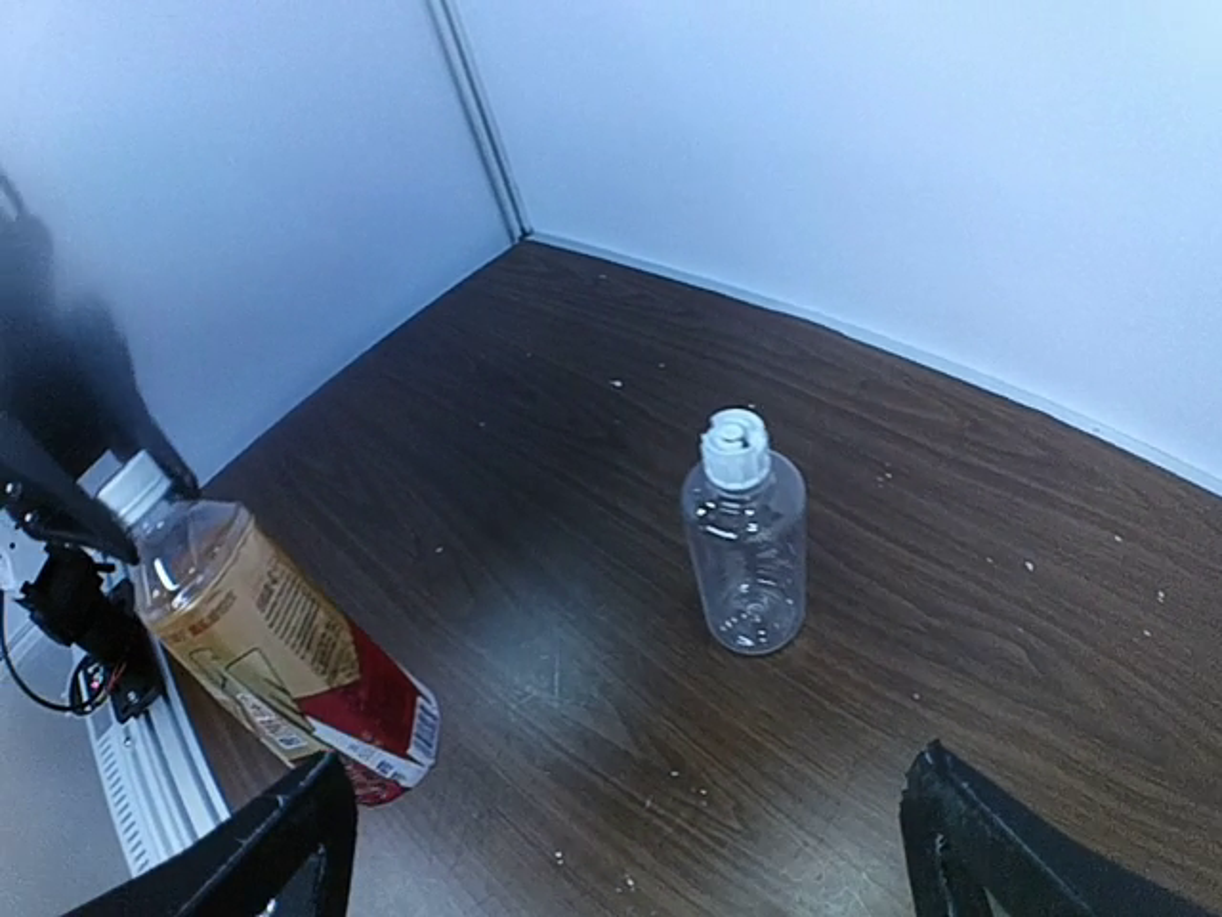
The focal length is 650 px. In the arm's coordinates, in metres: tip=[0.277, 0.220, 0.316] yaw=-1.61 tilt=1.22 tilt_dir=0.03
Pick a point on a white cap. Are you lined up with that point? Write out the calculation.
White cap: pixel (736, 453)
Where the gripper would land if lowered straight down: below the image
Gap right in the image ~ 0.029 m
Gap up in the image ~ 0.188 m
Image right, in the arm's axes = (cos(yaw), sin(yaw)) = (cos(-1.61), sin(-1.61)) = (-0.039, -0.999)
Image up, in the arm's axes = (-sin(yaw), cos(yaw)) = (0.999, -0.039)
Move = gap right * image right + gap up * image up = 0.029 * (-0.039, -0.999) + 0.188 * (0.999, -0.039) = (0.187, -0.036) m
New position = tip + move = (0.277, 0.220) + (0.187, -0.036) = (0.464, 0.184) m
Length of the move = sqrt(0.187**2 + (-0.036)**2) = 0.190 m
Lined up (within 0.02 m)? 0.190 >= 0.02, so no
